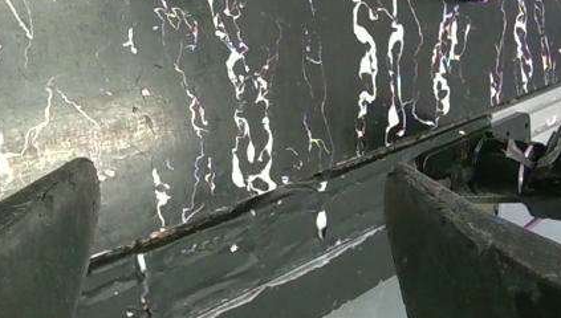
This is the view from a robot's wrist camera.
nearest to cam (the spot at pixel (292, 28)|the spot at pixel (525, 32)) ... The spot at pixel (292, 28)
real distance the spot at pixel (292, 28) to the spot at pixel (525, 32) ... 14.0 in
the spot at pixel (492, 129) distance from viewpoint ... 24.8 in
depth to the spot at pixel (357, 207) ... 20.7 in
